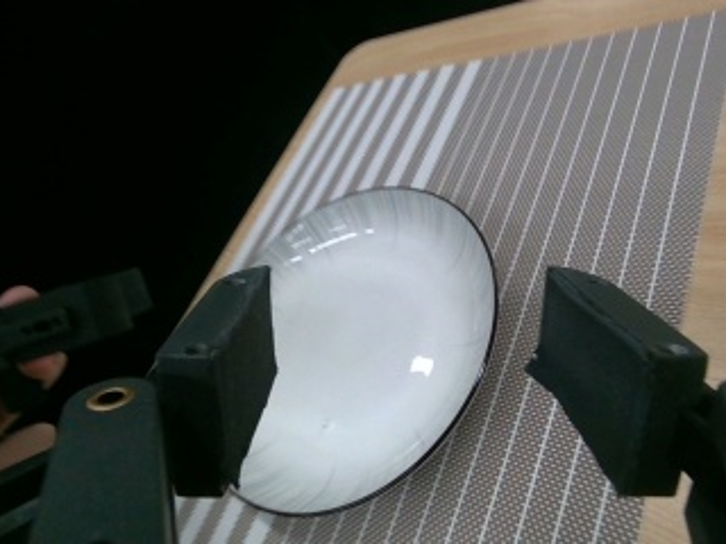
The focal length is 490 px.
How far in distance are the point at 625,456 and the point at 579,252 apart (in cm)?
17.5

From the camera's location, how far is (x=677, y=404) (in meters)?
0.069

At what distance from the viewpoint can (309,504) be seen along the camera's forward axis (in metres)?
0.210

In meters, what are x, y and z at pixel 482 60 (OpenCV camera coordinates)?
(0.088, -0.157, 0.362)

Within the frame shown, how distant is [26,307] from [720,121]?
1.010 feet

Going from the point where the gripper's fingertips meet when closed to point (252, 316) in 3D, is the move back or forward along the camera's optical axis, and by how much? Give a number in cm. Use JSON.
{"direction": "back", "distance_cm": 2.7}

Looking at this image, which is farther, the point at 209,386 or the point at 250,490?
the point at 250,490

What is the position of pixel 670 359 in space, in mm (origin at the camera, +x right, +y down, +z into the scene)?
(42, 12, 67)

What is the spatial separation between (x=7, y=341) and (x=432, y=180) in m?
0.237

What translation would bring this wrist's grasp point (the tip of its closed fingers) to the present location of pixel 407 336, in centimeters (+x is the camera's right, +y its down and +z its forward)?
(1.3, 2.7, 14.2)

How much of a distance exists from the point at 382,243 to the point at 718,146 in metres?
0.172

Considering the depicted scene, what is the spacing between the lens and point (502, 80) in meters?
0.335

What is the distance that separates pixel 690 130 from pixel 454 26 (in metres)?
0.233

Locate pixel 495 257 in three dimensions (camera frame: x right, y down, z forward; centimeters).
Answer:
(7.0, -0.8, 25.8)

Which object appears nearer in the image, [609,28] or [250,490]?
[250,490]

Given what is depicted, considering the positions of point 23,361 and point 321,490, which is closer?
point 23,361

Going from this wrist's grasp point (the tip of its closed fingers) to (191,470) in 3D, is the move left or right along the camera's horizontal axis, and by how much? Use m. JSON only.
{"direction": "left", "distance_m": 0.035}

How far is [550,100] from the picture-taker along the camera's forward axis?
299 millimetres

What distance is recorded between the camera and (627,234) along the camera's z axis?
0.225 meters

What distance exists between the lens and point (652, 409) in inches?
2.73

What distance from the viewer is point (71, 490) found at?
0.053 metres

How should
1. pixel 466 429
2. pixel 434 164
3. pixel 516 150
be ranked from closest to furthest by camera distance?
pixel 466 429 < pixel 516 150 < pixel 434 164

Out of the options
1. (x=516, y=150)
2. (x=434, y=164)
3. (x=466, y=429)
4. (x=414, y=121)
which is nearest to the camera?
(x=466, y=429)

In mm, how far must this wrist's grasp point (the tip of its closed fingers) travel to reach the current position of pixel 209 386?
54

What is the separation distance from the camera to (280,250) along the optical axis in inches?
12.46

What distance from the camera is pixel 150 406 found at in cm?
6.6

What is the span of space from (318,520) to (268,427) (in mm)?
57
